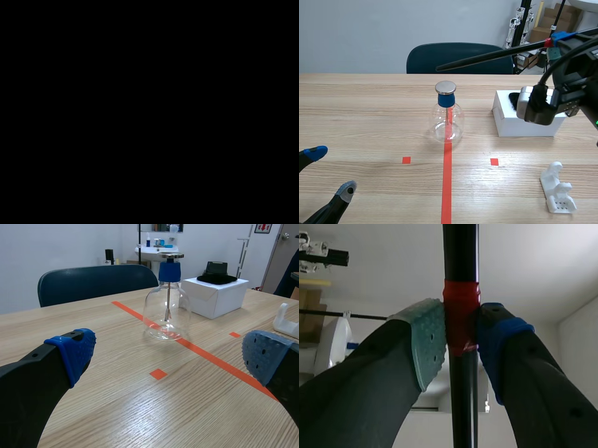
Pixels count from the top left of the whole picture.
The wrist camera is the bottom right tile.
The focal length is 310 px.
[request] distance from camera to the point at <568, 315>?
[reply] approx. 2.68 m
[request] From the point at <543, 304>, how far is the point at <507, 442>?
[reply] approx. 1.14 m
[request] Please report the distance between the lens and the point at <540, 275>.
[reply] approx. 2.05 m
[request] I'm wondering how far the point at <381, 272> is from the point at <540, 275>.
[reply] approx. 1.06 m
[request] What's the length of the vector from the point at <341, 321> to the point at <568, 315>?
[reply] approx. 1.84 m
